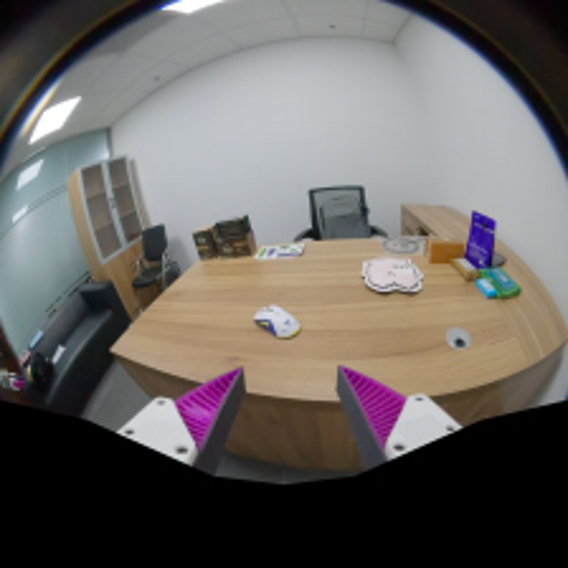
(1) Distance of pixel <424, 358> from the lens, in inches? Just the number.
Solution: 13.7
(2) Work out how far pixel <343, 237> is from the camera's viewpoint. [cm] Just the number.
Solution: 141.6
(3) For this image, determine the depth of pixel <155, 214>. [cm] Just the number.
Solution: 240.8
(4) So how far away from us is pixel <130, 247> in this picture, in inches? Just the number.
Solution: 88.3
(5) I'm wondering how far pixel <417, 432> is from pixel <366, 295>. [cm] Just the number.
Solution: 53.1
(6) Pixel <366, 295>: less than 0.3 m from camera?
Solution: No.
